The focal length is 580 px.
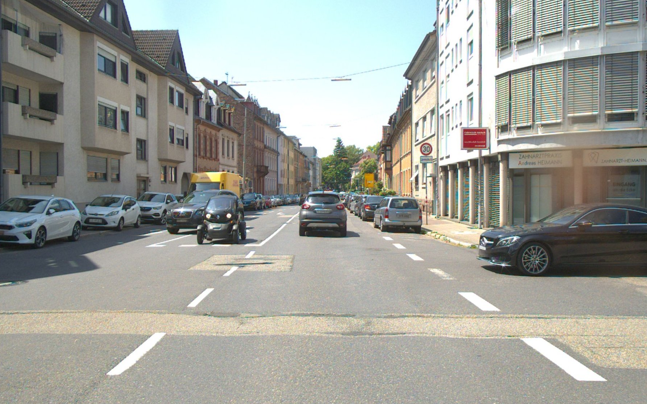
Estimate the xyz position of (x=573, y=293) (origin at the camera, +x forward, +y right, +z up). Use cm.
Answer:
(919, 395, -138)

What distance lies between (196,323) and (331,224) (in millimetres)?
13578

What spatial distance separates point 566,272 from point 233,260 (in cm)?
719

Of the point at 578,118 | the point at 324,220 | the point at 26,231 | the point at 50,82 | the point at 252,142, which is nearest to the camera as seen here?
the point at 26,231

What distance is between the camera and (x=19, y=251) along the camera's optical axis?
16.3m

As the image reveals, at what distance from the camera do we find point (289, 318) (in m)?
7.25

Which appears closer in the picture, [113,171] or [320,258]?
[320,258]

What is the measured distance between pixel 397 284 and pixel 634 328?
3.96 meters

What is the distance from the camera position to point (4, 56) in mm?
23538

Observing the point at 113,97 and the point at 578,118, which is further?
the point at 113,97

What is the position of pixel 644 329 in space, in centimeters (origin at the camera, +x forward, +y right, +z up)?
(687, 379, -143)

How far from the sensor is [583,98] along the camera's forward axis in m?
17.7

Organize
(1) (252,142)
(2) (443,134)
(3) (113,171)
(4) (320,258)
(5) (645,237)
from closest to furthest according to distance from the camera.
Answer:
(5) (645,237) → (4) (320,258) → (2) (443,134) → (3) (113,171) → (1) (252,142)

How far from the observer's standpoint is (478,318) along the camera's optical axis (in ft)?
24.4

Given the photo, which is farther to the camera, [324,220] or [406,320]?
[324,220]

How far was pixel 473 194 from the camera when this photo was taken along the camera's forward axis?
25523 millimetres

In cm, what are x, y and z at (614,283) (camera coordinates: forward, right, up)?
(1055, 528, -140)

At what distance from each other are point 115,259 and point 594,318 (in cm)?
1019

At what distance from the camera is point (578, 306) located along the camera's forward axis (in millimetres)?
8105

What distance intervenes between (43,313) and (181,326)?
6.77 feet

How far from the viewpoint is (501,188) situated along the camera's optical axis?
2067 centimetres

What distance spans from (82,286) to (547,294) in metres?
7.45

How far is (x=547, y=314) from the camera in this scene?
7.60 m
